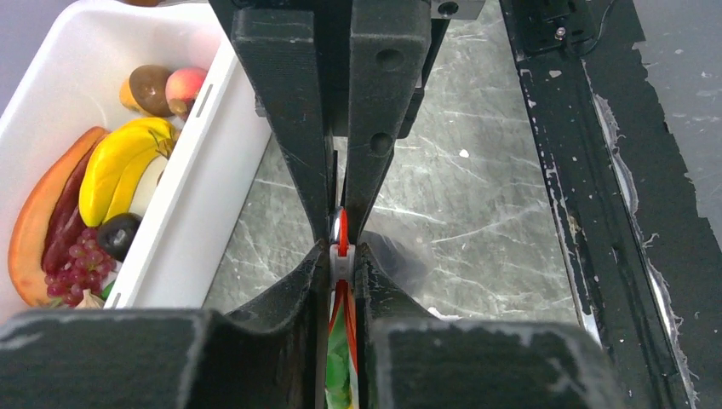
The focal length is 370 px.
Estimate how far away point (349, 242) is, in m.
0.154
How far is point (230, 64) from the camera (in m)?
0.353
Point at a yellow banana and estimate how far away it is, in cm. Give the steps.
Position in the image: (146, 134)
Edge pixels: (78, 208), (159, 118)
Size in pixels = sqrt((159 - 78)^2 + (208 - 118)^2) = 121 px
Actual size: about 15.8 cm
Distance = focal length * actual size / size in pixels = 370 * 15.8 / 121 = 48.3 cm
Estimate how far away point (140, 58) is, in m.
0.533
